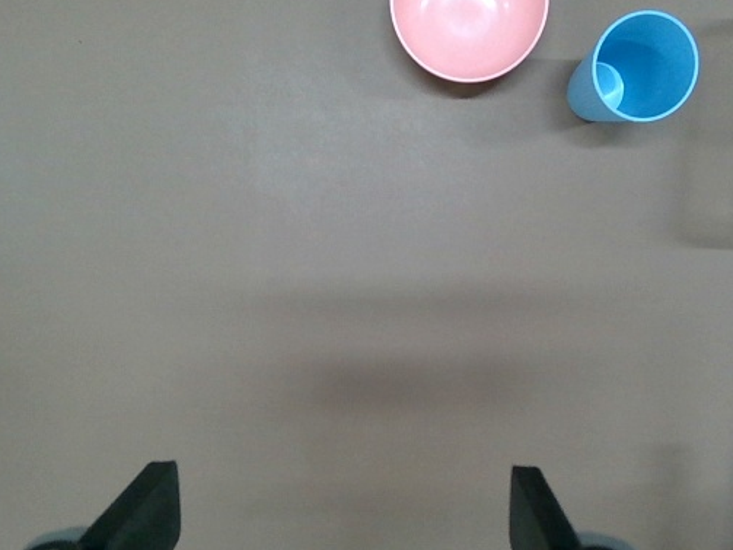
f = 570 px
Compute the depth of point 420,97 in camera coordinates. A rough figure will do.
54 centimetres
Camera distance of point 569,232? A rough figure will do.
55 centimetres
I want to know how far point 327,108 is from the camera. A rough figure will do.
54 centimetres
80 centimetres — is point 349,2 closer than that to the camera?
Yes
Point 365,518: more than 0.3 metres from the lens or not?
Yes
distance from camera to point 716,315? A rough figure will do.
56 centimetres
